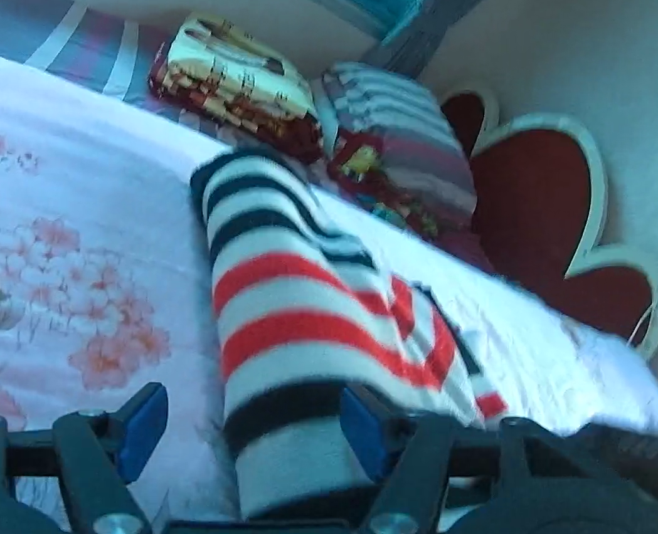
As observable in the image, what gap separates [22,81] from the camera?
296 mm

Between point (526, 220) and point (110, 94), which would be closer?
point (110, 94)

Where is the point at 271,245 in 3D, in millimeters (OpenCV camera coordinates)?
(-29, -11, 240)

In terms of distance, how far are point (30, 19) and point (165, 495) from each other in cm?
141.0

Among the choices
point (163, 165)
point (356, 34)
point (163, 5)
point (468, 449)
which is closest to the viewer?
point (468, 449)

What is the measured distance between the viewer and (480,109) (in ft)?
6.072

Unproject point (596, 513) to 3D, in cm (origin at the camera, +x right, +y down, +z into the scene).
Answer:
(4.6, 3.9, 5.9)

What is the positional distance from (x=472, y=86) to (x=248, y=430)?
2064 millimetres

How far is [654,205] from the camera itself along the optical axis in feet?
4.075

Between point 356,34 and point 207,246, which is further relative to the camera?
point 356,34

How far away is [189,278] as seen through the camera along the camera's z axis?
265 millimetres

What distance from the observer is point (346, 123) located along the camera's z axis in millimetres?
1453

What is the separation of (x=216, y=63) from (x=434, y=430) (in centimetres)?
121.3

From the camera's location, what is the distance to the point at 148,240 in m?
0.264

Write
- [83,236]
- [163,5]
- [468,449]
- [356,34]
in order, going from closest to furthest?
[468,449] → [83,236] → [163,5] → [356,34]

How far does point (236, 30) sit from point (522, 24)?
1.319 metres

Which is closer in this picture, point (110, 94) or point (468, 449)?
point (468, 449)

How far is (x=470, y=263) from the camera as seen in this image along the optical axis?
147.1 cm

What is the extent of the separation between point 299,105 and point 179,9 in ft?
2.407

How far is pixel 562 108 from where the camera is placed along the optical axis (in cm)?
160.2

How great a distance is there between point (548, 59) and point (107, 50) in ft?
5.562

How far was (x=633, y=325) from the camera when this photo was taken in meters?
1.156

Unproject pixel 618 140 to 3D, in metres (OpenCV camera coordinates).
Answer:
(1.053, -0.449, 1.388)
